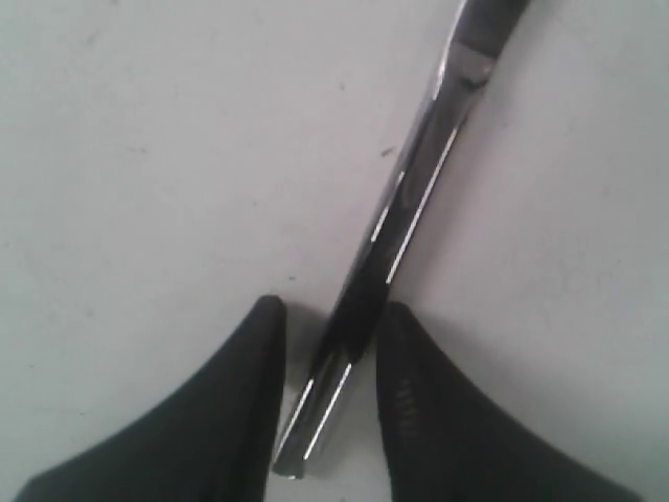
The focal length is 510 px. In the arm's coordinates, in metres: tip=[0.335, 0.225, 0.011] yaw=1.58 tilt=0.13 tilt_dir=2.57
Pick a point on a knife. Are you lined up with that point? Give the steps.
Knife: pixel (484, 25)
Where the gripper would land: (329, 355)
Offset right in the picture ≈ 0.032 m
Offset up in the picture ≈ 0.077 m
Picture right, in the arm's axes = (cos(yaw), sin(yaw)) = (cos(1.58), sin(1.58)) = (-0.009, 1.000)
Picture up, in the arm's axes = (-sin(yaw), cos(yaw)) = (-1.000, -0.009)
Move = offset right × picture right + offset up × picture up = 0.032 × (-0.009, 1.000) + 0.077 × (-1.000, -0.009) = (-0.077, 0.031) m
Target = tip + move = (0.335, 0.225) + (-0.077, 0.031) = (0.258, 0.256) m
Distance to move = √((-0.077)² + 0.031²) = 0.083 m
Lined up (within 0.02 m)? 0.083 ≥ 0.02, so no
